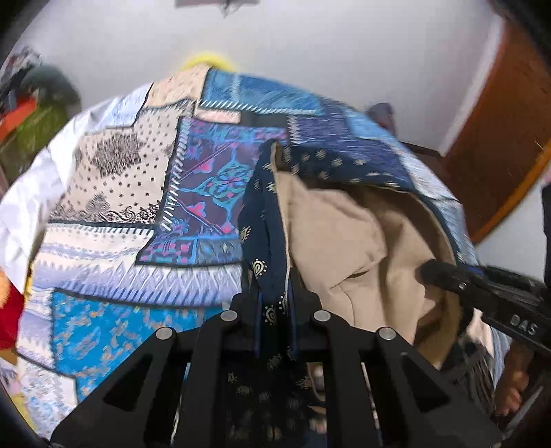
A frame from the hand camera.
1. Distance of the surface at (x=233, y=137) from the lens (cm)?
35.9 cm
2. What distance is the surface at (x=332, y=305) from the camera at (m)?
0.130 m
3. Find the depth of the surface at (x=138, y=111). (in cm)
32.5 cm
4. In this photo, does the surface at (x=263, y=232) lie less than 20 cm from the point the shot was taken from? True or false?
True
